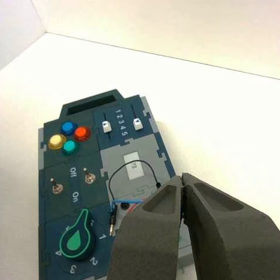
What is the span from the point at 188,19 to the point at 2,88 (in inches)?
21.76

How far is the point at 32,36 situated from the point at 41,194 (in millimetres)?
662

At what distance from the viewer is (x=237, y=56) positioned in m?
0.593

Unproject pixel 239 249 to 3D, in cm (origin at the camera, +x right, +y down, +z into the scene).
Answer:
(2.8, 3.1, 6.8)

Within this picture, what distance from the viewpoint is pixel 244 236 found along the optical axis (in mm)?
70

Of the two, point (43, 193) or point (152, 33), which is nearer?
point (43, 193)

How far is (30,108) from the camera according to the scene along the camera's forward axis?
68.1 centimetres

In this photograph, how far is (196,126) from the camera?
0.536m

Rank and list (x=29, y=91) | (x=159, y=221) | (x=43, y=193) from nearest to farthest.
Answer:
1. (x=159, y=221)
2. (x=43, y=193)
3. (x=29, y=91)

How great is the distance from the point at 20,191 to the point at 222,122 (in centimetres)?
44.2

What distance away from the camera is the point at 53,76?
74.6cm

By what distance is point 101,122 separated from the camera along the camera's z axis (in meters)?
0.491

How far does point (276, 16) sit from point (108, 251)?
1.748ft

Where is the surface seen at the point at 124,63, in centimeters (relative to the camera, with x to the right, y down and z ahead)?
(-4.2, -21.8, 72.1)

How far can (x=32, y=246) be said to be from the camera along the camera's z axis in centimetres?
45.4

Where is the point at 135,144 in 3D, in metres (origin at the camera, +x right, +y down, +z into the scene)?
(-0.006, 0.009, 0.443)

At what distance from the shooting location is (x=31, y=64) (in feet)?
2.648

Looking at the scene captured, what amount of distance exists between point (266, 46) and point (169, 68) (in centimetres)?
24.9

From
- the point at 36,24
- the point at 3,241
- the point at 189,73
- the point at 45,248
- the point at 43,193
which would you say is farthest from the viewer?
the point at 36,24

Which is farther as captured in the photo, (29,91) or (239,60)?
(29,91)

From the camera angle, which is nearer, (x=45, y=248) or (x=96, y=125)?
(x=45, y=248)

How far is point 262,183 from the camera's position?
429mm

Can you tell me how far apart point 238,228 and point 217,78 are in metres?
0.593
